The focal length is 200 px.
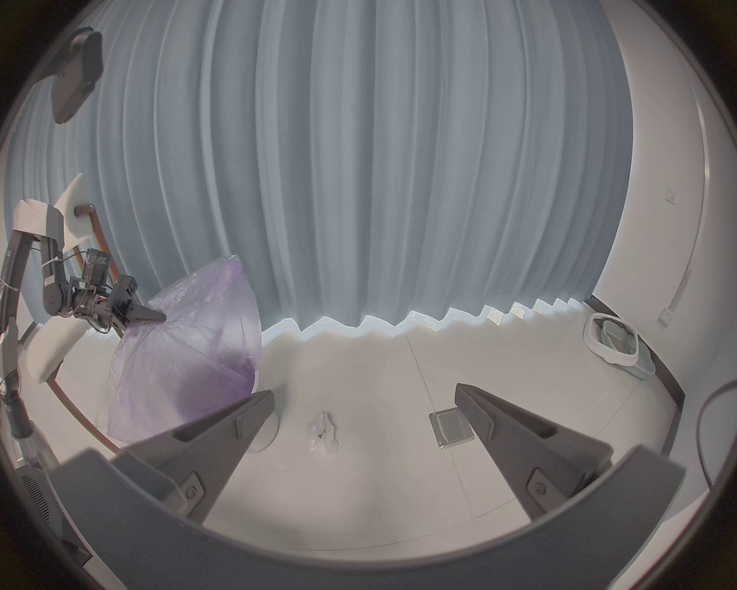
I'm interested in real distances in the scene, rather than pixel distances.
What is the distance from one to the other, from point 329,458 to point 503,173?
1.049m

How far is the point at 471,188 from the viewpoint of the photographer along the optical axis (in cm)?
57.7

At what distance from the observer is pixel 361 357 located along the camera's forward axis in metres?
0.745

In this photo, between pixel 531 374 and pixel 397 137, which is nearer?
pixel 397 137

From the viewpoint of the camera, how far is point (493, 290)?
826 mm

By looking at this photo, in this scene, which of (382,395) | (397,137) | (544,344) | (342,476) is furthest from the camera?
(544,344)

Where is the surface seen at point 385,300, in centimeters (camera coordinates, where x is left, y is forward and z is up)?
(-7.6, 81.5, -1.3)

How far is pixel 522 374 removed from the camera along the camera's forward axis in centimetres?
62.9

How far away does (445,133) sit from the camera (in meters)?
0.491

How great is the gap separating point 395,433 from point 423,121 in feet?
2.978

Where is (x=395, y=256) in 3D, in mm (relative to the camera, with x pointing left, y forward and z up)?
(-104, 700, 148)

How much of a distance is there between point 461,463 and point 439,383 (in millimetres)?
272

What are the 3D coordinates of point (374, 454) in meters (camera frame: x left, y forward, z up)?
(-0.021, 0.450, -0.425)

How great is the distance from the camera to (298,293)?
0.722 metres

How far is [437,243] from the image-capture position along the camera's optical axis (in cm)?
70.7

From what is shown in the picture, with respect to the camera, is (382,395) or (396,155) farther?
(382,395)

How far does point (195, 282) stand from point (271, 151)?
1.367 feet

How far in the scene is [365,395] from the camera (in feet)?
1.992

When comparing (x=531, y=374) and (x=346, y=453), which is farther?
(x=531, y=374)

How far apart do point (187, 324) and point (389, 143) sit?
2.246ft

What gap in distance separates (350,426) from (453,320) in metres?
0.663

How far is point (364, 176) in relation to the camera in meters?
0.549

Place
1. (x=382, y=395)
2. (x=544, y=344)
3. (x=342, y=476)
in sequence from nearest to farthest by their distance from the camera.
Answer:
(x=342, y=476) < (x=382, y=395) < (x=544, y=344)
